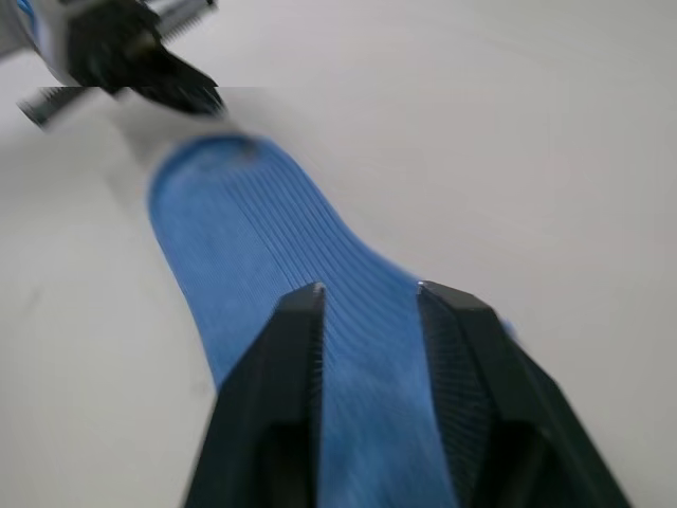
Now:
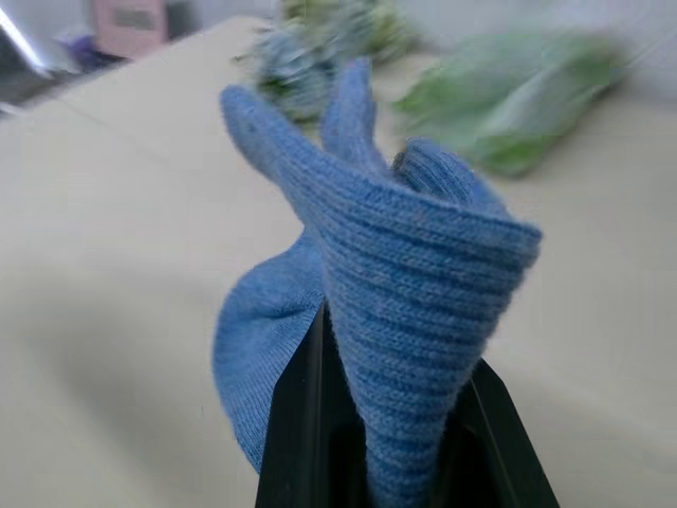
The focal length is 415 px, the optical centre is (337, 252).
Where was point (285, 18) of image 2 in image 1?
out of view
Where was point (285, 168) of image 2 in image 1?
moved
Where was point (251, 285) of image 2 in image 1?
moved
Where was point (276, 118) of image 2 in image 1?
moved
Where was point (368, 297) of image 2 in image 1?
moved
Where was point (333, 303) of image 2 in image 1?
moved
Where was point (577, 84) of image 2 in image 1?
out of view
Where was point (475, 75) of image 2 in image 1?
out of view
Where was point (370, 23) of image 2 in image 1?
out of view
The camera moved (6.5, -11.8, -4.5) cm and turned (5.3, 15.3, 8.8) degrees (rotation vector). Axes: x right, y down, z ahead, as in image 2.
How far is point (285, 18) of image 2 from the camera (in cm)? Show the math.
Match in image 1: out of view, so can't triangulate
Depth by eye ≈ 51.0 cm
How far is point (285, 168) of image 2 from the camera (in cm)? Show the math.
Match in image 1: it moved, so can't triangulate
Depth by eye ≈ 6.7 cm
